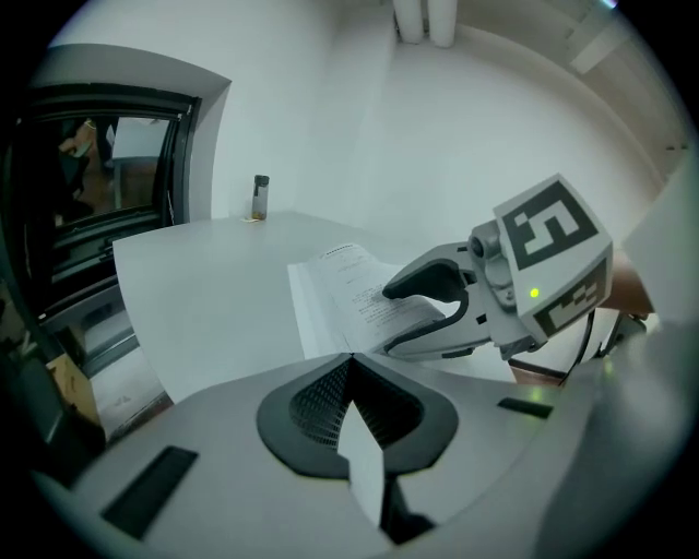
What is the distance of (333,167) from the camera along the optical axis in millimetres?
912

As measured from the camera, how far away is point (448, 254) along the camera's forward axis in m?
0.151

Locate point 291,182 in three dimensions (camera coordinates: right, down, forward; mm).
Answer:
(-383, -608, 950)

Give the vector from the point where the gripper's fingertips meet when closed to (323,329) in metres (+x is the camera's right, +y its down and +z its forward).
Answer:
(-0.042, 0.015, 0.095)

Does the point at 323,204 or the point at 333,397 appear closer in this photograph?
the point at 333,397

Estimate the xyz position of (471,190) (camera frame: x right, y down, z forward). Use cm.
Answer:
(68.2, -48.5, 74.2)

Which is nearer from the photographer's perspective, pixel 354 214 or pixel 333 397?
pixel 333 397

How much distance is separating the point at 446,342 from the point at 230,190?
0.899 meters

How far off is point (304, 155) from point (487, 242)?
121.1cm

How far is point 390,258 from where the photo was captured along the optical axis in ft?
1.775

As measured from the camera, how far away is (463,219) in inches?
31.76

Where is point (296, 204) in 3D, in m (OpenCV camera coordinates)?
(-0.372, -0.499, 1.059)

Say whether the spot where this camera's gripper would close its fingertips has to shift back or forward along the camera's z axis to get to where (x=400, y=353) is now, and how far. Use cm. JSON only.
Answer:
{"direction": "forward", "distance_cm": 2.8}

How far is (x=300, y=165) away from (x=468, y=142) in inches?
41.08

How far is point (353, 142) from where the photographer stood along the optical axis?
83.0 cm

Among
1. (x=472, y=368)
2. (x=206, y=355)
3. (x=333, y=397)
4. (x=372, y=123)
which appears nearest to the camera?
(x=333, y=397)

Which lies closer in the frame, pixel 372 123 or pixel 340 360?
pixel 340 360

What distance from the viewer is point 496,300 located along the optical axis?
94mm

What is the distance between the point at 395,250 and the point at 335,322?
1.723 feet

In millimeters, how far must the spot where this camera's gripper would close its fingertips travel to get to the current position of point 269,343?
116

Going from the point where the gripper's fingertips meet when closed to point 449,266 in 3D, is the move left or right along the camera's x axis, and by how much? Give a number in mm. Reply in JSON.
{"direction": "right", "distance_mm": 88}

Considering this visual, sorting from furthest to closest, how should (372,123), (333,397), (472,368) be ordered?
1. (372,123)
2. (472,368)
3. (333,397)

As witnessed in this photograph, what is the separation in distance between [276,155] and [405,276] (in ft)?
3.284

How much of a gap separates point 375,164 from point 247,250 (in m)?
0.862

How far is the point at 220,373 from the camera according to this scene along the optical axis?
117mm

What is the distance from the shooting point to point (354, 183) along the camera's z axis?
3.009 feet

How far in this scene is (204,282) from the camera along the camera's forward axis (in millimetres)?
224
